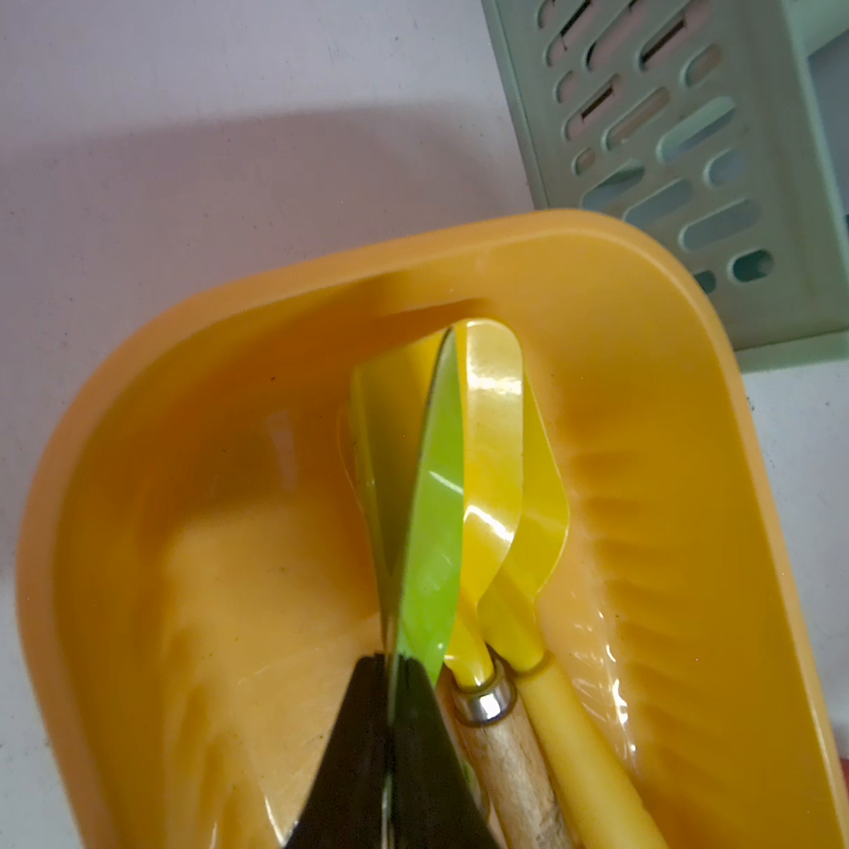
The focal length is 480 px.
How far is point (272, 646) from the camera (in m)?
0.144
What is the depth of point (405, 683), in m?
0.085
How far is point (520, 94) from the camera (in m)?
0.178
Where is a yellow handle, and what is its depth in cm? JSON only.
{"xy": [602, 803], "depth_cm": 14.8}
